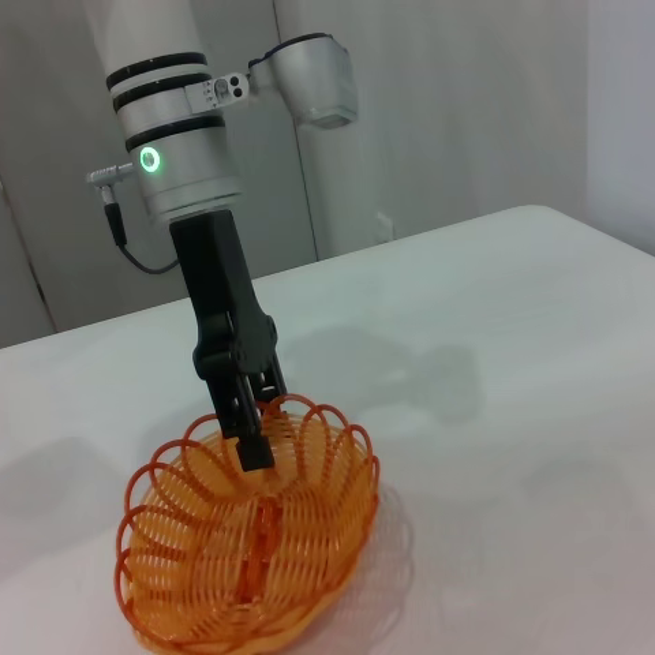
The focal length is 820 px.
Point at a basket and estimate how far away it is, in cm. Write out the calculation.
Pixel: (232, 556)
Edge pixels: (122, 519), (371, 530)
Size in the image = sqrt((371 - 122)**2 + (530 - 519)**2) = 249 px
True size ~ 13.3 cm
Distance = focal length * true size / size in the image = 820 * 13.3 / 249 = 43.8 cm
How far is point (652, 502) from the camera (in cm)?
47.5
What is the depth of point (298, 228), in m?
2.375
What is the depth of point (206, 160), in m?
0.407
